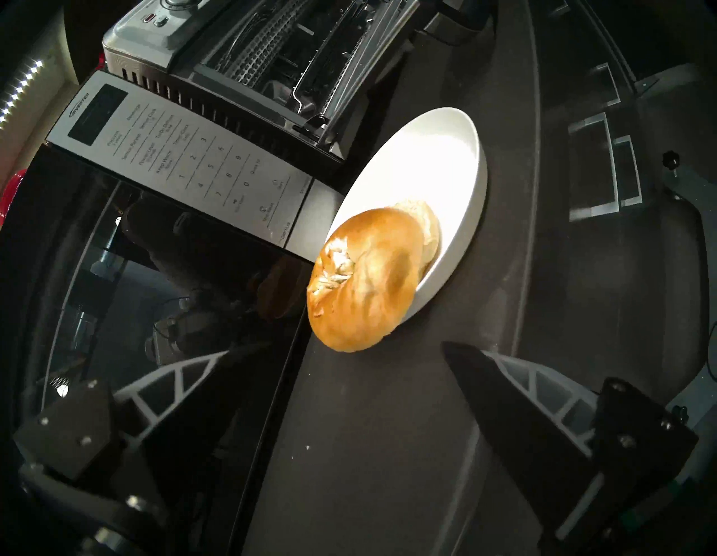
As far as I can tell, the bagel located at x=364, y=288 is 13 centimeters from the camera.
As far as I can tell, point x=525, y=278 is 11 centimeters from the camera.
As far as I can tell, point x=421, y=375 is 14 centimeters from the camera.
As far as I can tell, point x=385, y=442 is 14 centimeters from the camera.
As far as I can tell, point x=346, y=495 is 15 centimeters from the camera.
As far as I can tell, point x=235, y=159 is 25 centimeters from the camera.
Seen from the camera, point x=397, y=260 lies at a depth of 13 centimeters.
The scene depth at point x=578, y=404 is 6 centimeters.
